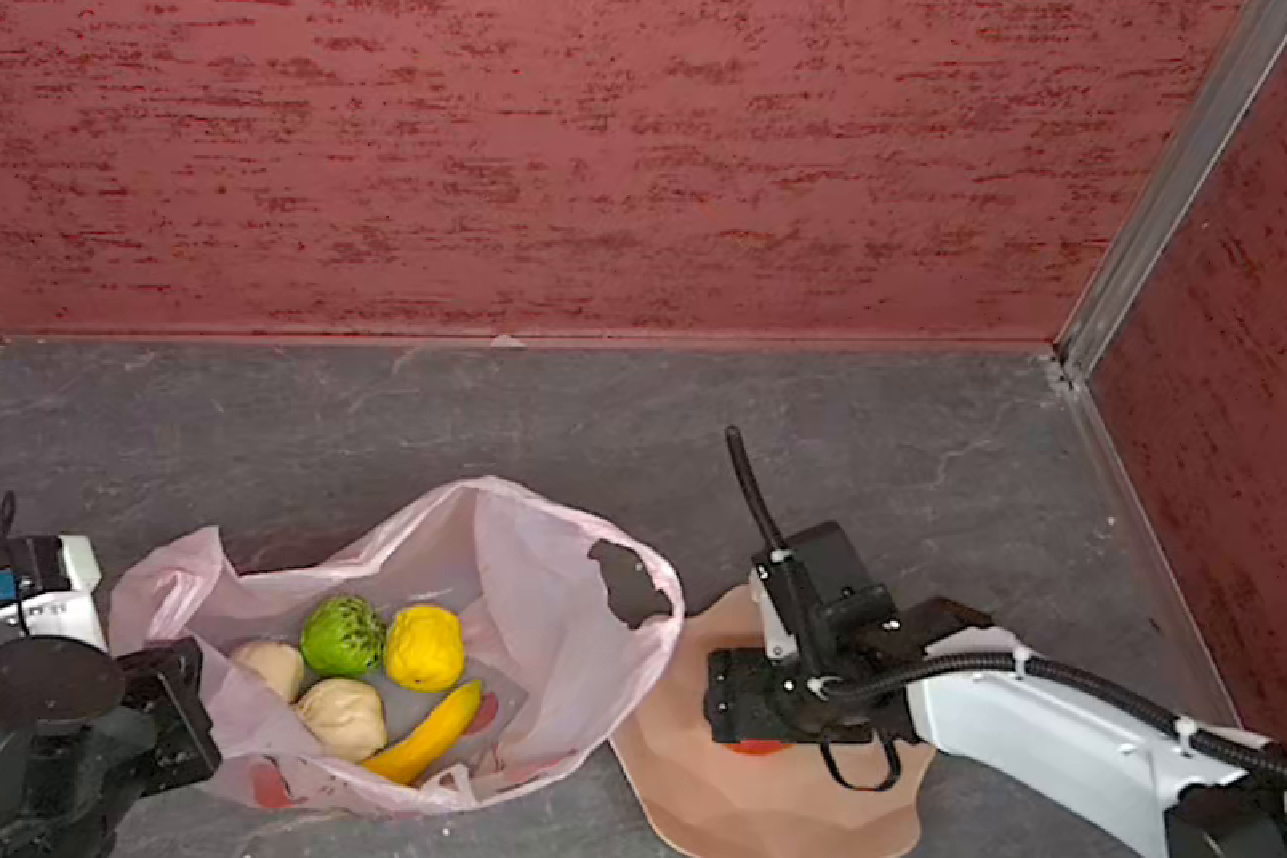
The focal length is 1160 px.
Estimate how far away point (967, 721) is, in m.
0.617
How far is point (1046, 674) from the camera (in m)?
0.591
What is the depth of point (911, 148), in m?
1.081
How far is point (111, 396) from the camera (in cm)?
119.9
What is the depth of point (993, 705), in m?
0.596
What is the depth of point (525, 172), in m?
1.102
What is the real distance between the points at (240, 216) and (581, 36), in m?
0.380
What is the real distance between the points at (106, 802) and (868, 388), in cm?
93.1
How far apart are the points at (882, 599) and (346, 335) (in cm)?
70.5
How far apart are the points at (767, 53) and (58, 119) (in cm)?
63.7
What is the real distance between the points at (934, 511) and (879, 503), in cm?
5.0
